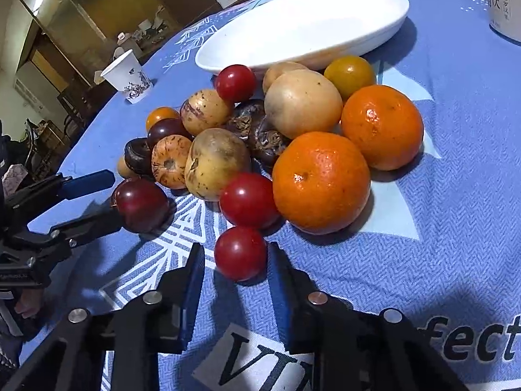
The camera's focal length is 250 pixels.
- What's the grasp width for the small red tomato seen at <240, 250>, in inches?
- 1.0 inches
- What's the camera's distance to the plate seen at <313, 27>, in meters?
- 0.255 meters
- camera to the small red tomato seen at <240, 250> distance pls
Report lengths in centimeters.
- 11.3 centimeters
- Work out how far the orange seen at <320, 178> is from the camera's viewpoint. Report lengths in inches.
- 3.8 inches
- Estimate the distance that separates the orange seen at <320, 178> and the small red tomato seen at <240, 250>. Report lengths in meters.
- 0.048 meters
